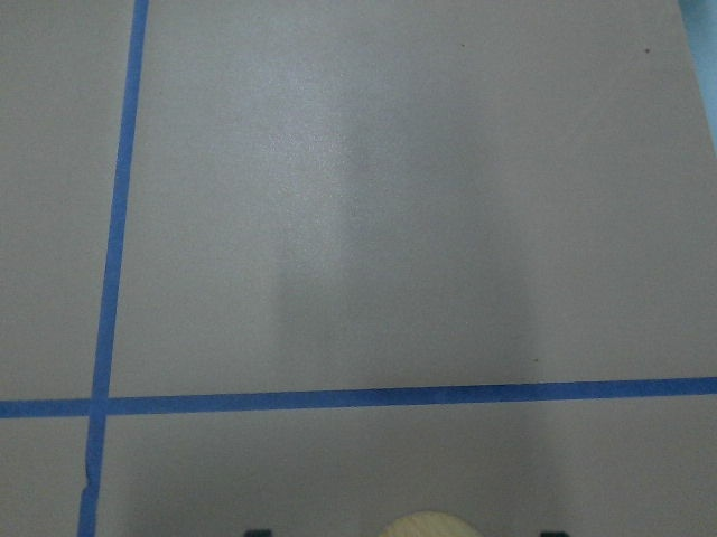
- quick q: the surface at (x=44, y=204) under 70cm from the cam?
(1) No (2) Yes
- (2) Yes
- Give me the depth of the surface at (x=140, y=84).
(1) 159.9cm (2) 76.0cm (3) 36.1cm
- (3) 36.1cm
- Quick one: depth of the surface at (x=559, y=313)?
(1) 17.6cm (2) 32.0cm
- (2) 32.0cm
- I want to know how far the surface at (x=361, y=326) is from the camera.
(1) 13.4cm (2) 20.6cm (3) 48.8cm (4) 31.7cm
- (4) 31.7cm
